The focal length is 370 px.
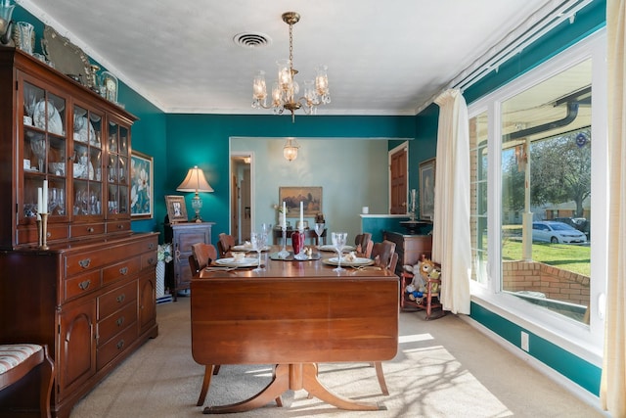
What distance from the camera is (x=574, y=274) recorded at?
239cm

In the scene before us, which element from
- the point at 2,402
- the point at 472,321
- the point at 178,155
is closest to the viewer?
the point at 2,402

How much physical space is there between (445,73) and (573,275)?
219 centimetres

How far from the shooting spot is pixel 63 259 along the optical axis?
1.89 m

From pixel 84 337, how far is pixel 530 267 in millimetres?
3041

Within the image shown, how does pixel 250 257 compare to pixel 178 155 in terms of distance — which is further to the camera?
pixel 178 155

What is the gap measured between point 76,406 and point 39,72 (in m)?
1.81

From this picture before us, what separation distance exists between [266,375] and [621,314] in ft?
6.41

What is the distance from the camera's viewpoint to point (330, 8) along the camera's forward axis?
2.40m

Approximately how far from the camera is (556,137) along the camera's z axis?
2539 mm

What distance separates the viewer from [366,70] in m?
3.56

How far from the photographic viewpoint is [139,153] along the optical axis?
3947 millimetres

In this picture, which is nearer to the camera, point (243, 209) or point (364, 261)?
point (364, 261)

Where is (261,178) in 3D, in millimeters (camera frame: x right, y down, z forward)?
(-947, -559, 6906)

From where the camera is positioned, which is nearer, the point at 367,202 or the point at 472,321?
the point at 472,321

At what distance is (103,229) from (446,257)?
290 centimetres

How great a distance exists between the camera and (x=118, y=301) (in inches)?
98.9

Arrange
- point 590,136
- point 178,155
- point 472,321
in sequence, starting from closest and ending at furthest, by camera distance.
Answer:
point 590,136
point 472,321
point 178,155

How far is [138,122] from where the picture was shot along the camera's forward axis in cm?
404

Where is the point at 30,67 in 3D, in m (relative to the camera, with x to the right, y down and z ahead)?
(-1.43, -0.72, 1.90)

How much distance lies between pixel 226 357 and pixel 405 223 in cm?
297

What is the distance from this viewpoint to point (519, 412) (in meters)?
1.98

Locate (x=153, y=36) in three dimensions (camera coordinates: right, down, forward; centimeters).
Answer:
(-121, -130, 283)
